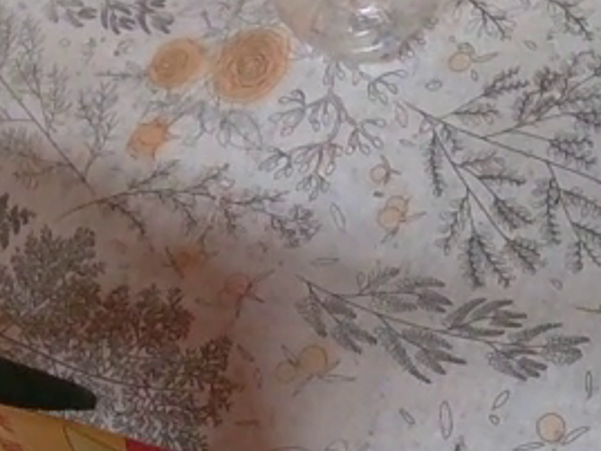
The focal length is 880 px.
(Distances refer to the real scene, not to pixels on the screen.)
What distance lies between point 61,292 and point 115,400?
0.061 meters

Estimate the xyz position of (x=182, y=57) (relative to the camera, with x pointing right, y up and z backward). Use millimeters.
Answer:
(-54, 77, -410)

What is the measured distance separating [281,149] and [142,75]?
0.301ft

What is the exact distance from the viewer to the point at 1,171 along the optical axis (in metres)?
0.428

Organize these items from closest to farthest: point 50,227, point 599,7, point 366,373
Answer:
point 366,373 → point 599,7 → point 50,227

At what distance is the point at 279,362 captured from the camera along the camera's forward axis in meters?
0.322

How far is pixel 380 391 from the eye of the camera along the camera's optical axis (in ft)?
0.990

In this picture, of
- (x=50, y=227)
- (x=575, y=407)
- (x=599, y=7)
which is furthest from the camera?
(x=50, y=227)

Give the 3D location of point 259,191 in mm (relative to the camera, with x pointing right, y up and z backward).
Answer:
(-17, 13, -359)

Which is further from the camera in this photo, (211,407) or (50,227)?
(50,227)

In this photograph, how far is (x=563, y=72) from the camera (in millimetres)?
325

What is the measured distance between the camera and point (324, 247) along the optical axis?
0.335 m

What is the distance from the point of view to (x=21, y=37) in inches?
18.26

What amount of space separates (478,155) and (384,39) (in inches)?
2.67

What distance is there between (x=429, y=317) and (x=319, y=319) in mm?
42

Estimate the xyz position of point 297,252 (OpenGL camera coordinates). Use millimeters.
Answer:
(-1, -11, -340)

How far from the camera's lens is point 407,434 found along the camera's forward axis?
0.955 ft

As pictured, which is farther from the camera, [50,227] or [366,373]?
[50,227]

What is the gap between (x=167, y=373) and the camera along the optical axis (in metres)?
0.341

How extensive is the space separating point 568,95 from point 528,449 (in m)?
0.131

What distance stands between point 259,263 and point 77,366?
8.8 cm

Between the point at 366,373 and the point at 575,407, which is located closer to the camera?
the point at 575,407

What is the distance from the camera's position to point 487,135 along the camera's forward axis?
327mm
